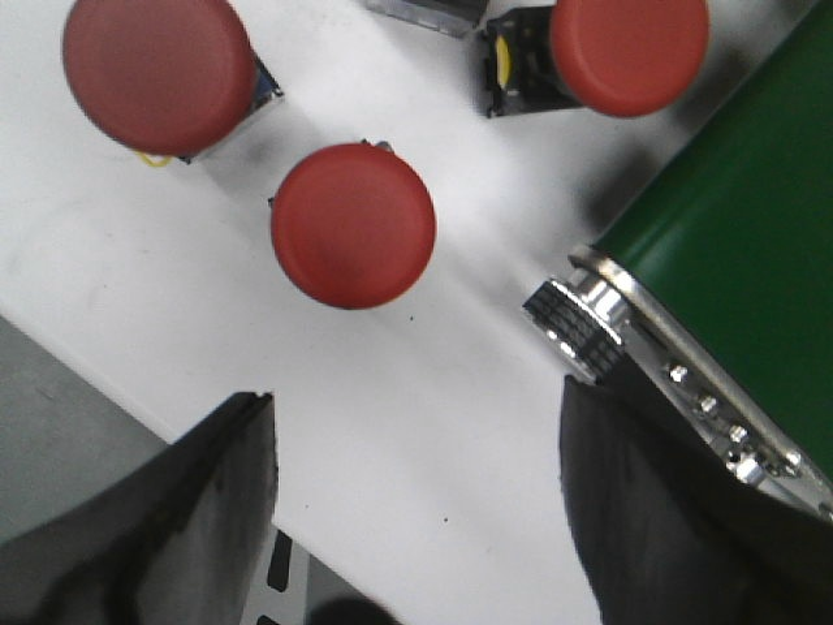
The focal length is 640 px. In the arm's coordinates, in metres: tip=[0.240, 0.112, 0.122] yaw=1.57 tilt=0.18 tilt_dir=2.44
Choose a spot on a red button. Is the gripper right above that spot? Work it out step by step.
Red button: at (354, 224)
Spot straight below the gripper: (371, 304)
Error right in the picture ≈ -0.010 m
Error up in the picture ≈ 0.039 m
Picture right, in the arm's axes = (cos(yaw), sin(yaw)) = (cos(1.57), sin(1.57)) = (0.001, 1.000)
Picture up, in the arm's axes = (-sin(yaw), cos(yaw)) = (-1.000, 0.001)
Move = error right * picture right + error up * picture up = -0.010 * (0.001, 1.000) + 0.039 * (-1.000, 0.001) = (-0.039, -0.010) m
New position = tip + move = (0.240, 0.112) + (-0.039, -0.010) = (0.201, 0.102) m
Length of the move = sqrt((-0.039)^2 + (-0.010)^2) = 0.040 m
Lined up (within 0.02 m)? 0.040 >= 0.02, so no
